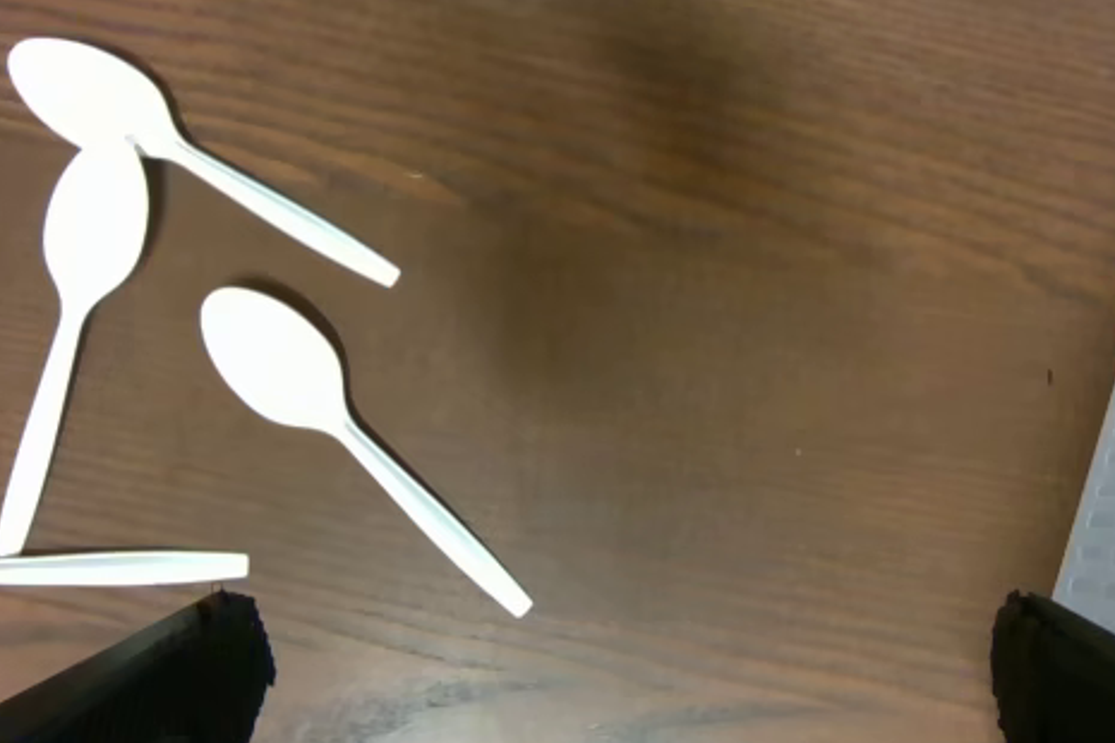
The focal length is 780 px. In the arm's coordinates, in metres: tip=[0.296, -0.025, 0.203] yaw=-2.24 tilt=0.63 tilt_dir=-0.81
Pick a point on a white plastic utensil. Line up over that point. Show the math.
White plastic utensil: pixel (99, 202)
Spot straight below the gripper: (560, 539)
Error right in the picture ~ -0.182 m
Error up in the picture ~ 0.127 m
Picture right, in the arm's axes = (cos(yaw), sin(yaw)) = (cos(-2.24), sin(-2.24)) = (-0.620, -0.784)
Picture up, in the arm's axes = (-sin(yaw), cos(yaw)) = (0.784, -0.620)
Move = error right * picture right + error up * picture up = -0.182 * (-0.620, -0.784) + 0.127 * (0.784, -0.620) = (0.212, 0.064) m
Target = tip + move = (0.296, -0.025) + (0.212, 0.064) = (0.508, 0.039) m
Distance to move = sqrt(0.212**2 + 0.064**2) = 0.221 m
Already lined up (within 0.02 m)? 0.221 >= 0.02, so no
